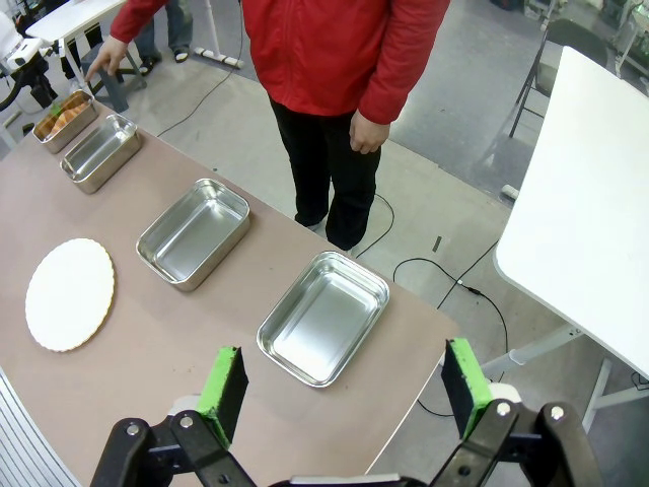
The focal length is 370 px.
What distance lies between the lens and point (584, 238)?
637 millimetres

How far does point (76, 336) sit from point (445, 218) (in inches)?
62.20

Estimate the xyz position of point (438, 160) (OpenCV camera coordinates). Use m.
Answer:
(0.611, -0.484, 1.872)

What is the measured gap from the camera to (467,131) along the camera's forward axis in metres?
1.991

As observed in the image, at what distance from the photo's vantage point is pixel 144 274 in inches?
23.21

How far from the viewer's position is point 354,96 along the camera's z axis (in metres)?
0.757

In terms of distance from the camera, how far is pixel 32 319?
0.528 m

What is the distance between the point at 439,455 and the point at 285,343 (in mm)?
1058

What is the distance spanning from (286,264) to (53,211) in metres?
0.559

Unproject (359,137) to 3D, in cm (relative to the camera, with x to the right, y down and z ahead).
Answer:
(7.4, -24.3, 76.1)

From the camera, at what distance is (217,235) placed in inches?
24.54

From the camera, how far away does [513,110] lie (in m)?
1.992

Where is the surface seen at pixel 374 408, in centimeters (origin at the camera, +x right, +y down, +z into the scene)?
(7.1, 22.7, 49.3)

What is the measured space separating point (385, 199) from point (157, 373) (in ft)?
4.684

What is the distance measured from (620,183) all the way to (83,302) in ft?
4.058

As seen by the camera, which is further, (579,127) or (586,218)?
(579,127)

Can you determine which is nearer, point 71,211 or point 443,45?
point 71,211

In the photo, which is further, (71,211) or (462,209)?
(462,209)

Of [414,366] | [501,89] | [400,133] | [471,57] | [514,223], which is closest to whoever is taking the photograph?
[414,366]

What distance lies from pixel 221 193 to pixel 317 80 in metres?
0.313

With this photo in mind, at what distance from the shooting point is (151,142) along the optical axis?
73.9 centimetres

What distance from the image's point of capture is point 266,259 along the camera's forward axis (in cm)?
60.5

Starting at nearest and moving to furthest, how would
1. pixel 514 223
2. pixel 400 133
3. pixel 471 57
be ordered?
pixel 514 223 → pixel 400 133 → pixel 471 57
